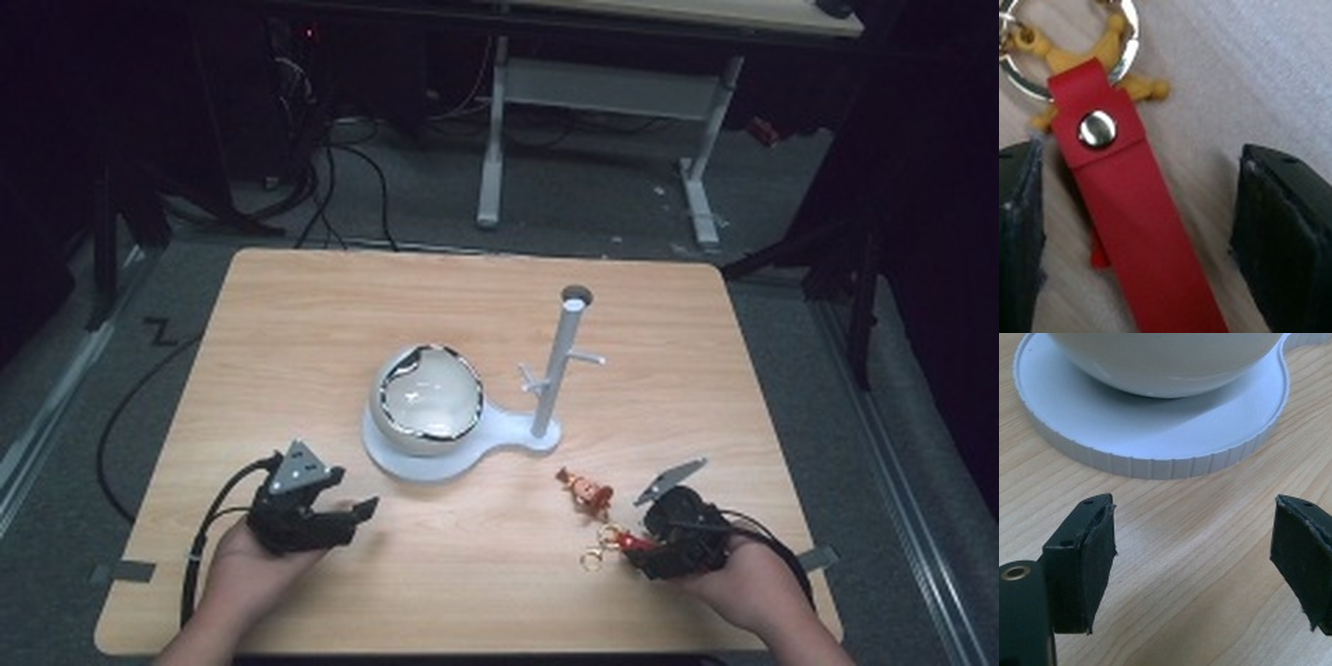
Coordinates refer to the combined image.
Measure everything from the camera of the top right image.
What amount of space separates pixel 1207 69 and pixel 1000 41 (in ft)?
0.15

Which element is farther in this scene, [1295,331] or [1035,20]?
[1035,20]

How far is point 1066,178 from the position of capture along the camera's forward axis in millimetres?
111

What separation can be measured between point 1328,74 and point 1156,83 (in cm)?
3.8

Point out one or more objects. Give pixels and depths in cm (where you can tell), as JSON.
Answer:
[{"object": "gold key ring", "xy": [1009, 5]}, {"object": "red strap", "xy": [1153, 263], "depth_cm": 9.3}]

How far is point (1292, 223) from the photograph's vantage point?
0.08 metres

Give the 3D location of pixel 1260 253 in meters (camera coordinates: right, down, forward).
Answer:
(0.015, 0.015, 0.088)

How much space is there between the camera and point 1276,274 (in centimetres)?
8.3

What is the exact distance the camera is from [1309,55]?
0.12 metres

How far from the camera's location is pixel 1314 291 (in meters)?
0.07

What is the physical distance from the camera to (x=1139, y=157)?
10.2 cm

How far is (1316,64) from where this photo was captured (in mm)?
117

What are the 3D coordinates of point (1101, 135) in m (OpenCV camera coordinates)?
(-0.013, -0.006, 0.102)

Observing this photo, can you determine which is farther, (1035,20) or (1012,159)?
(1035,20)

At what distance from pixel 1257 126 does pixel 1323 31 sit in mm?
25

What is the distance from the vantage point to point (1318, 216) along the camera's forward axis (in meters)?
0.07

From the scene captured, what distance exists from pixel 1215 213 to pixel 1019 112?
0.05 metres
